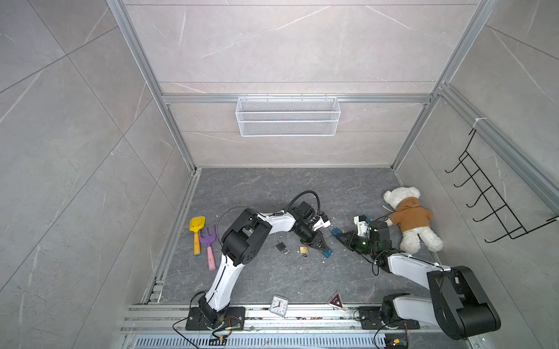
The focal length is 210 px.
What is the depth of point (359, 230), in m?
0.827
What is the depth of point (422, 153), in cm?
105.8
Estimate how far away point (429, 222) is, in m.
0.936
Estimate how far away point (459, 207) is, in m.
0.841
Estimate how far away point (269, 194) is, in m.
1.109
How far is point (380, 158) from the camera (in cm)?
124.2
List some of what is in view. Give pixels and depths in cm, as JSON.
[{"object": "black wire hook rack", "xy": [468, 180], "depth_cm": 76.1}, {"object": "white teddy bear brown hoodie", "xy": [412, 220], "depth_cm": 94.7}, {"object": "black padlock with key", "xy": [281, 247], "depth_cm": 91.7}]
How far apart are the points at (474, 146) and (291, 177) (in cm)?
77.8
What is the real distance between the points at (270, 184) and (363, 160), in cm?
56.3
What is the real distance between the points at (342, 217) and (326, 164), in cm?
37.2
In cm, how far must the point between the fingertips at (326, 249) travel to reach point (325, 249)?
1.3
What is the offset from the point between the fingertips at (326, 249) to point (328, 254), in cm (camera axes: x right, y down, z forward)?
0.6, 1.5, -0.7
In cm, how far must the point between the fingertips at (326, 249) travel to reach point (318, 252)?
4.2
